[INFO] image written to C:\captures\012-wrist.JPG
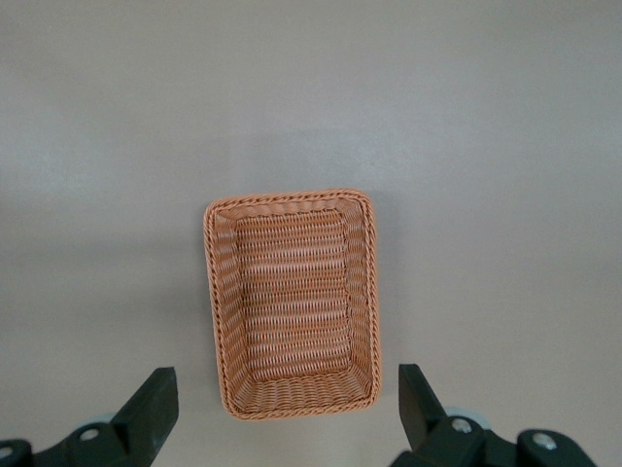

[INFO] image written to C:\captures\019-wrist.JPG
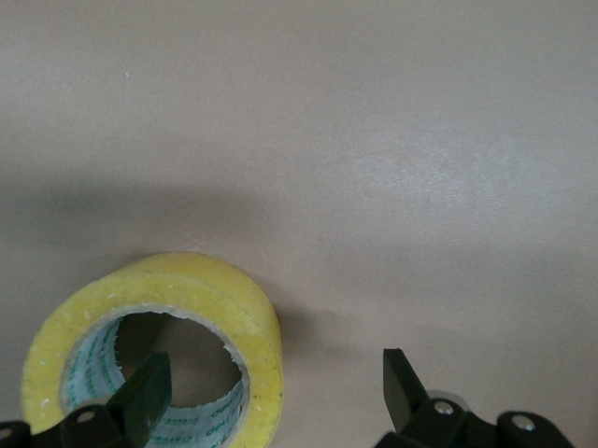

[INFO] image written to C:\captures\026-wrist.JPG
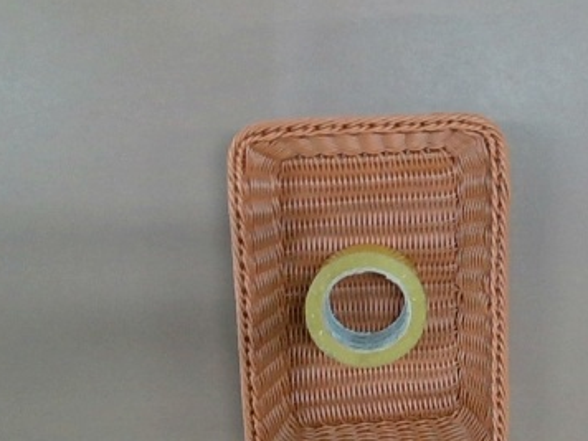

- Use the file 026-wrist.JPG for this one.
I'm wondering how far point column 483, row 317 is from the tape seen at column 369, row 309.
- 114 millimetres
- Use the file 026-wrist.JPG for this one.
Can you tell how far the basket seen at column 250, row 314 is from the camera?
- 591 millimetres
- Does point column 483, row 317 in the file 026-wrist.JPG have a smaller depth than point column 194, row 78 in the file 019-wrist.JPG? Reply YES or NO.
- NO
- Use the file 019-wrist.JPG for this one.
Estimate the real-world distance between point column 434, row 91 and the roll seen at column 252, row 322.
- 155 millimetres
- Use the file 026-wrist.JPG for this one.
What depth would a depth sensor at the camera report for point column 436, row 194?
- 606 millimetres
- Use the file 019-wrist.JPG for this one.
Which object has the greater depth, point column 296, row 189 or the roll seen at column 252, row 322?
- point column 296, row 189
